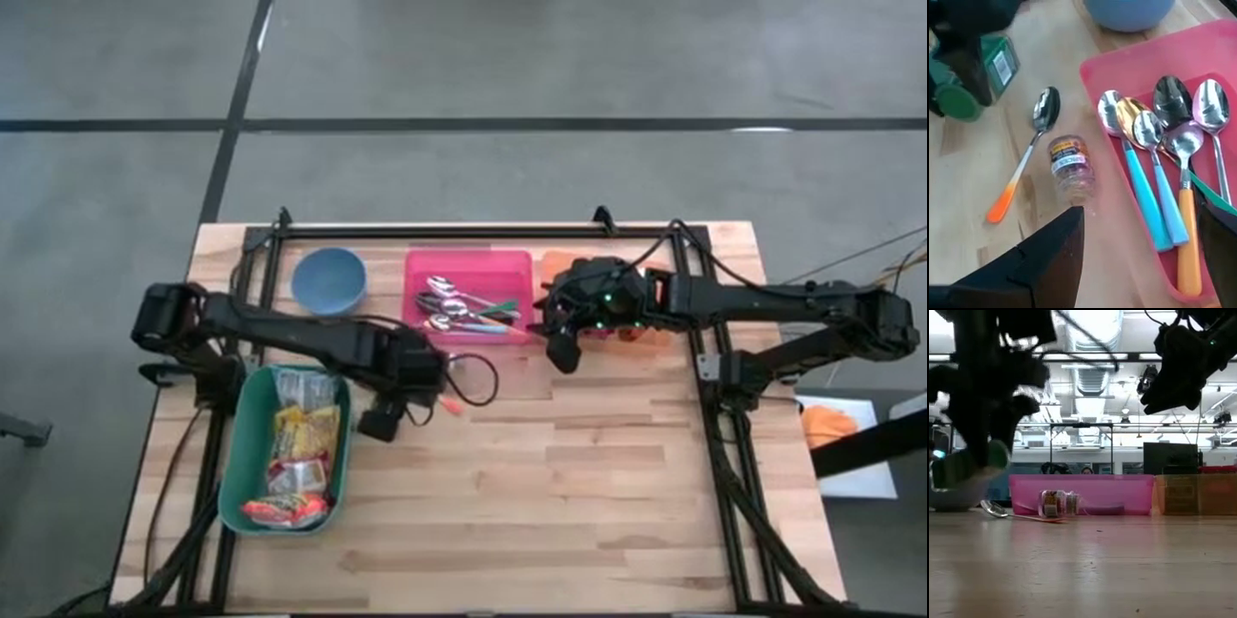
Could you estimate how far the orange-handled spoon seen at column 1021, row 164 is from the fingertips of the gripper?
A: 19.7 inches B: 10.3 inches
B

